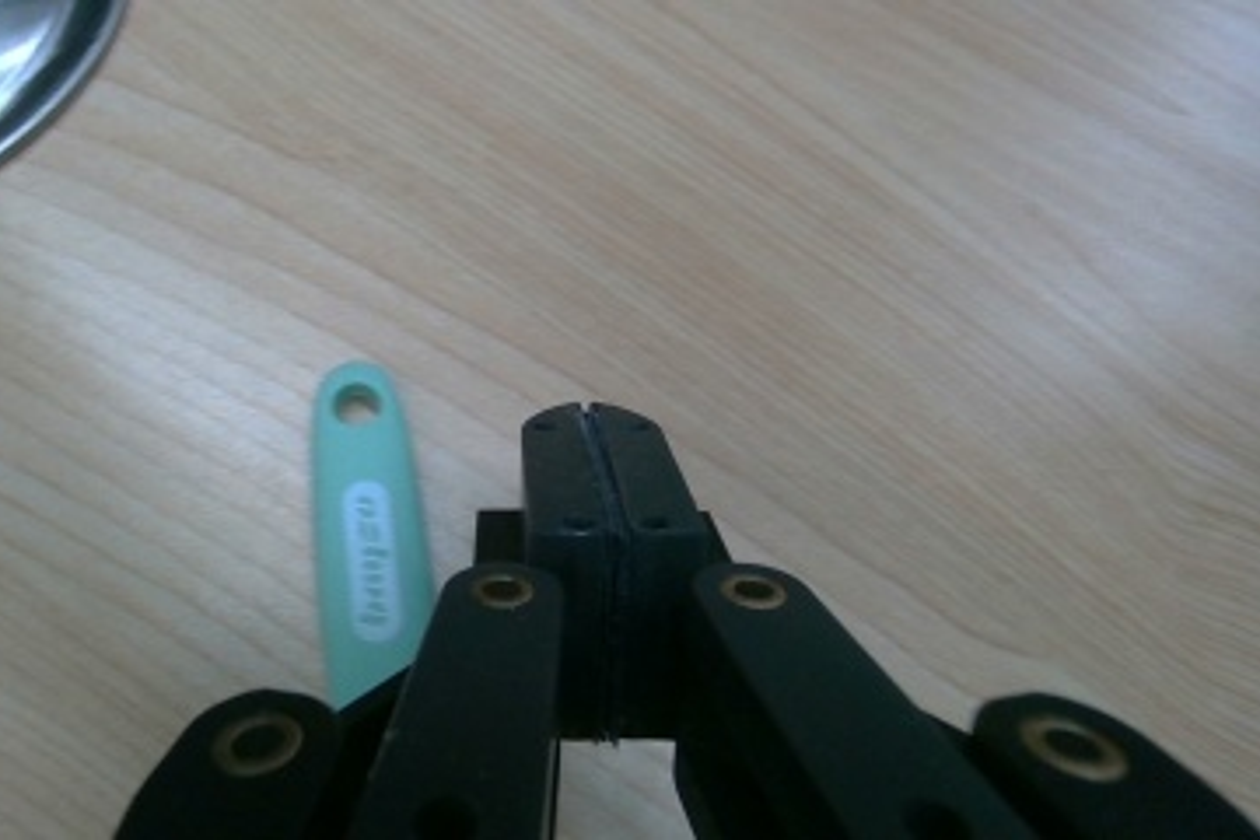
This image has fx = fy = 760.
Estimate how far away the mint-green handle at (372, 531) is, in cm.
11.8
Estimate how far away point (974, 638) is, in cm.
13.3
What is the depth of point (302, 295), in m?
0.14
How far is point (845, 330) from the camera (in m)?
0.15
